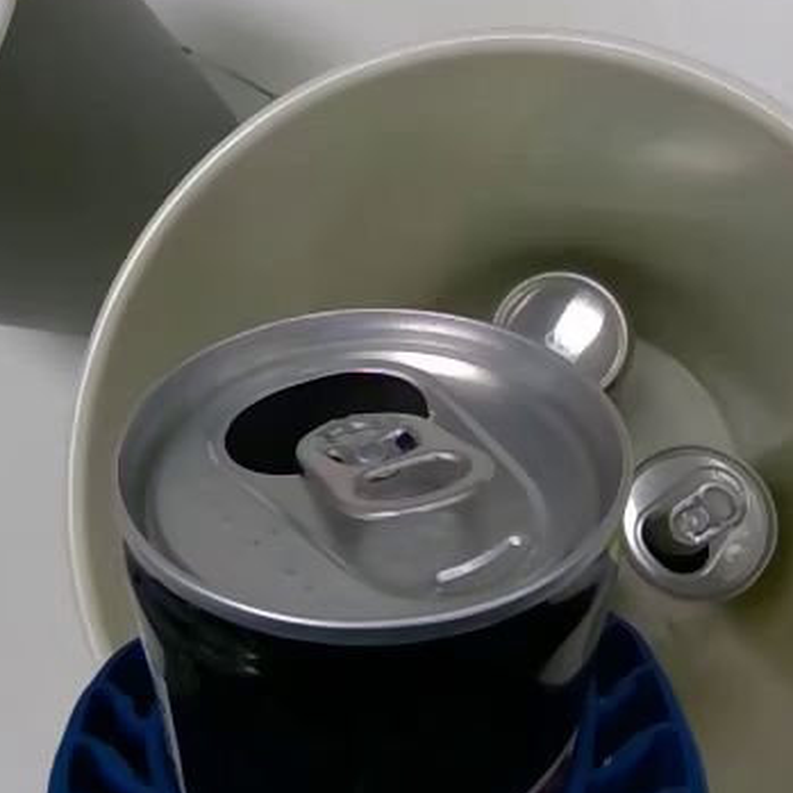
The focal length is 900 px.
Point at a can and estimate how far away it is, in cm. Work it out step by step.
Location: (678, 521)
Edges: (699, 448), (699, 598)
Apparent size = 598 - 448 = 150 px
Real size ~ 5.1 cm
Depth = focal length * real size / apparent size = 900 * 5.1 / 150 = 30.6 cm
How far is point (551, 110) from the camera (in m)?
0.25
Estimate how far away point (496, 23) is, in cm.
47.4
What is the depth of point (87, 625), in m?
0.22
